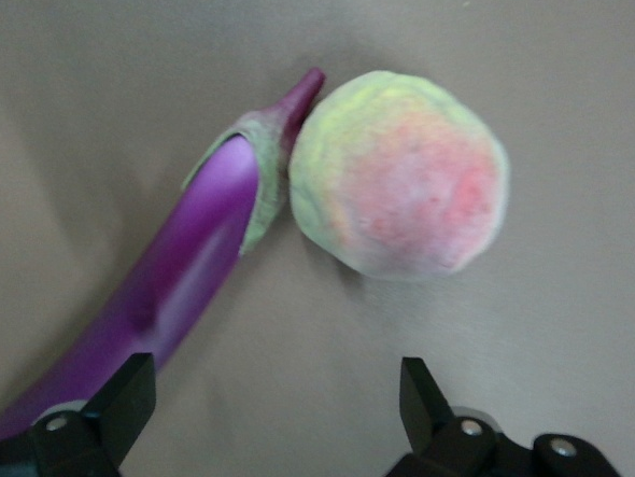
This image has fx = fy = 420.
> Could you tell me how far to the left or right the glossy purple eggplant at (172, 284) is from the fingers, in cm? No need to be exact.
left 4 centimeters
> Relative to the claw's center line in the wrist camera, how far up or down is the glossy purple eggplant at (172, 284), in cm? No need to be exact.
up 4 centimeters
